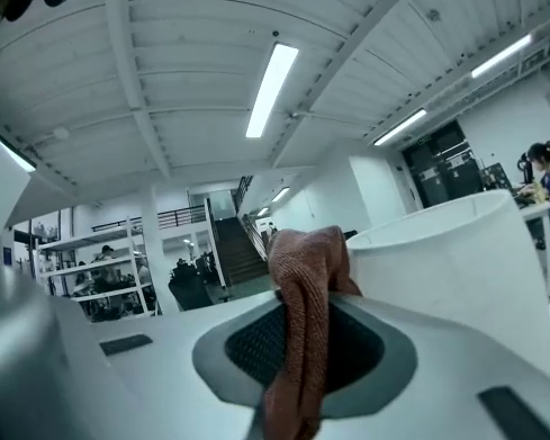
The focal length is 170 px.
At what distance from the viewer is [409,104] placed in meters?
2.07

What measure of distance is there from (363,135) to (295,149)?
1613mm

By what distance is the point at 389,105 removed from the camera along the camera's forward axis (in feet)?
7.19

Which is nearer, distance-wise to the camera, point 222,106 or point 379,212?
point 222,106

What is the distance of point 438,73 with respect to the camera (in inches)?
52.13

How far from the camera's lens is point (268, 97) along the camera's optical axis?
4.657 feet

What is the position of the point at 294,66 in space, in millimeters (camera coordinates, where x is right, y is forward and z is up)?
(142, 1459, 1687)

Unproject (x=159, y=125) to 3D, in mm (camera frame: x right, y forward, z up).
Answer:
(-1557, 1871, 1180)

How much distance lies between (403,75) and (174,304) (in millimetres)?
4978

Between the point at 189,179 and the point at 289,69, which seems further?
the point at 189,179

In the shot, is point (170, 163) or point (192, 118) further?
point (170, 163)

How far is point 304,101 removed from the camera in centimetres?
201.5

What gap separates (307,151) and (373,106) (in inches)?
63.88

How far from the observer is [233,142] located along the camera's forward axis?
269.4 cm

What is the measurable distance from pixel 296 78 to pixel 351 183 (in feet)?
7.34

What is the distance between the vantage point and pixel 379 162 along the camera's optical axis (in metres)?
3.31

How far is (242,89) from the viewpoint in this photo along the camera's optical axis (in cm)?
168.4
